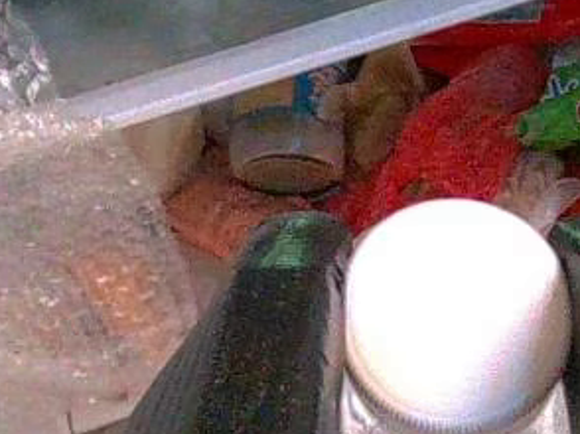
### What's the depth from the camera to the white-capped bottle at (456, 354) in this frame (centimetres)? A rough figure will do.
9 centimetres

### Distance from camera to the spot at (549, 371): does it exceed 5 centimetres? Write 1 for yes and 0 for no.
1

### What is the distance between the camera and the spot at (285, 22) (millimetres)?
434 millimetres

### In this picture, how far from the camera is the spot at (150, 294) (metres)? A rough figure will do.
0.37 metres

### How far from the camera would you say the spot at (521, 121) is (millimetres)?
468 millimetres

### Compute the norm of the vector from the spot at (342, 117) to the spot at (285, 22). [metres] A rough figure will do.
0.11 metres

